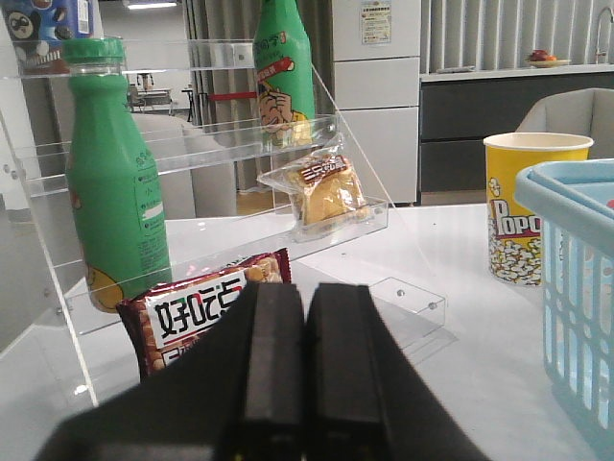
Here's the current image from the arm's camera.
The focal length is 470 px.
Q1. Give me the range from the camera to the point at <290, 122>. (in cm) Leave out the unit.
A1. 52.5

Q2. Distance between the red snack packet @ <206, 307> and the bread @ <326, 187> please
(in cm) Leave out the unit.
A2. 19.9

Q3. the camera and the red snack packet @ <206, 307> more than 16 centimetres apart?
A3. yes

Q4. Less than 40 centimetres between the lens and the bread @ <326, 187>?
A4. no

Q5. distance camera the point at <112, 140>
(in cm) Leave out the unit.
A5. 34.6

Q6. How far away from the viewer does the point at <9, 394> sit? (in cm) Leave out the unit.
A6. 44.5

Q7. Between the point at <356, 274> and the point at <144, 365>, what's closest to the camera?
A7. point at <144, 365>

